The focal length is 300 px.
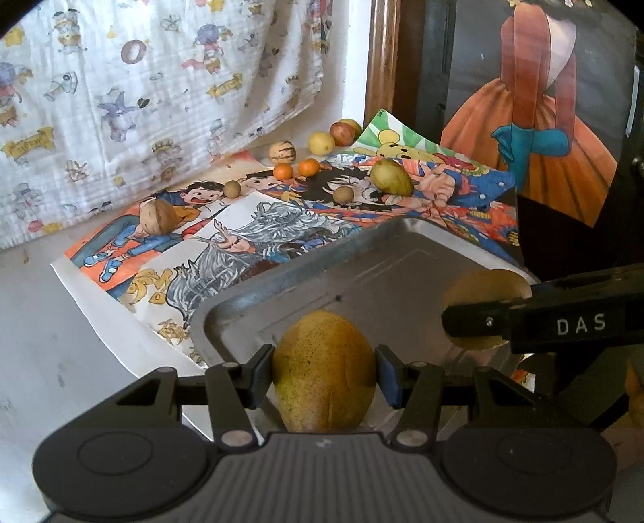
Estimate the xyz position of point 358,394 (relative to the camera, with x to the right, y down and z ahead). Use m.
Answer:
(0.015, 0.049, 0.121)

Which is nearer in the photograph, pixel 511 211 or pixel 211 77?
pixel 211 77

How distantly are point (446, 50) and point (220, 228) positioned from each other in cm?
87.0

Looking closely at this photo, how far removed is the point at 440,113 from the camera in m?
0.795

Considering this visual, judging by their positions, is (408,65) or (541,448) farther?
(408,65)

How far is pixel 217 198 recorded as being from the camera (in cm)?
42.3

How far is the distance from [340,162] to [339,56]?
1.168 ft

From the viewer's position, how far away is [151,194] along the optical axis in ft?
1.252

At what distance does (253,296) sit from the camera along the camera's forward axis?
0.801 ft

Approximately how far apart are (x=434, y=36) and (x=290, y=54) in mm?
542

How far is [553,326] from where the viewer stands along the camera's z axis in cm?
8.8

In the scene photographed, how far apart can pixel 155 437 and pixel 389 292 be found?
9.44 inches

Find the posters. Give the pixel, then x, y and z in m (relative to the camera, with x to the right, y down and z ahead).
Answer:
[226,237], at (-0.114, -0.049, 0.333)

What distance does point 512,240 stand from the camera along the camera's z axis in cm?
36.6

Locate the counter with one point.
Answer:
(48,322)

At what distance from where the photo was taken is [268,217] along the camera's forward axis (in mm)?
364

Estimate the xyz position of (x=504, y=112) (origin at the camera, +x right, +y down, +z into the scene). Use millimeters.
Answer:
(543, -506, 674)

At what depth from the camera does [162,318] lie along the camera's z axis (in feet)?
0.720

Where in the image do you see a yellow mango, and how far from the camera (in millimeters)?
[324, 370], 122 millimeters
